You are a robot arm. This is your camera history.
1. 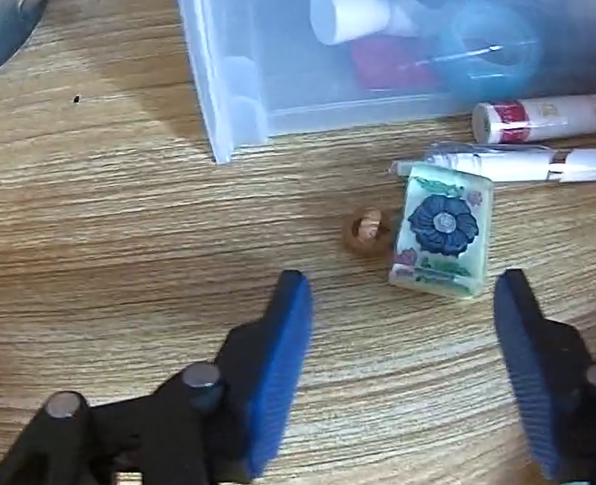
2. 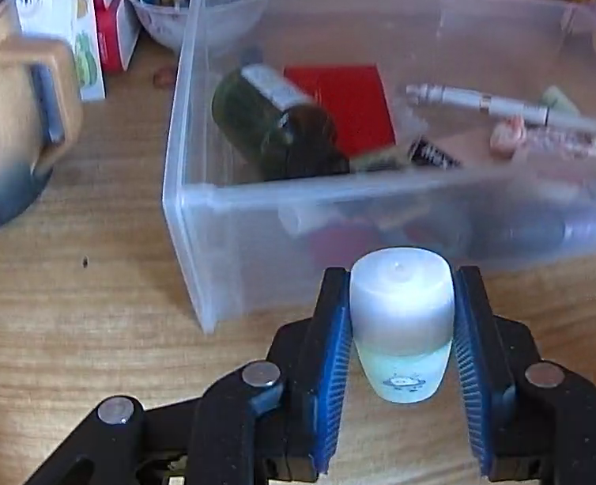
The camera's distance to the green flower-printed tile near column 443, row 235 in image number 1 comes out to 128 mm.
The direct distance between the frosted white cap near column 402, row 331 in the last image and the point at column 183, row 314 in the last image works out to 119 mm.
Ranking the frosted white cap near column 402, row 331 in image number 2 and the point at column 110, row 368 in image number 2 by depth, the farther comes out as the point at column 110, row 368 in image number 2.
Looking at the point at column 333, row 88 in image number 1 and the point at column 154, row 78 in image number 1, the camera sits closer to the point at column 333, row 88 in image number 1.
